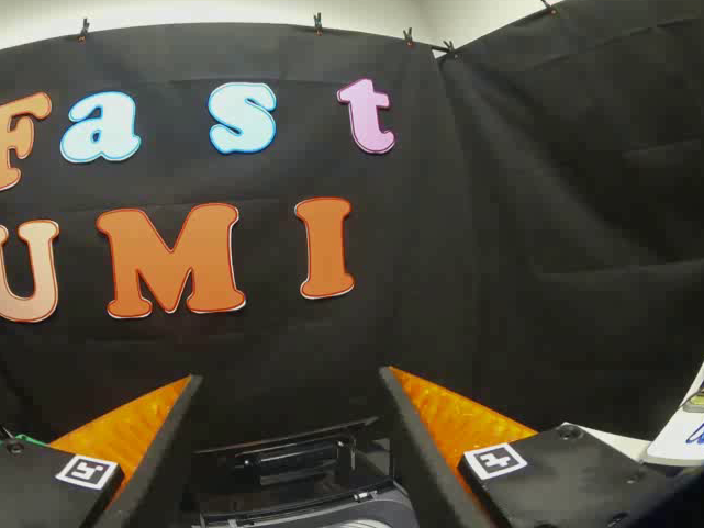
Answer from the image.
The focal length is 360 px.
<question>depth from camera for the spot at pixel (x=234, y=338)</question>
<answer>roughly 93.9 centimeters</answer>
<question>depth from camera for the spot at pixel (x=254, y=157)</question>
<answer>roughly 94.6 centimeters</answer>
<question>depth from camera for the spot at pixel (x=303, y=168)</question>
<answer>roughly 100.5 centimeters</answer>
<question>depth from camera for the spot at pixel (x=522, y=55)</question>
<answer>roughly 109.0 centimeters</answer>
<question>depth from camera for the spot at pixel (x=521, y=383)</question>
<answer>roughly 114.5 centimeters</answer>
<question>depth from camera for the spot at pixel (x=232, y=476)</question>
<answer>roughly 45.8 centimeters</answer>
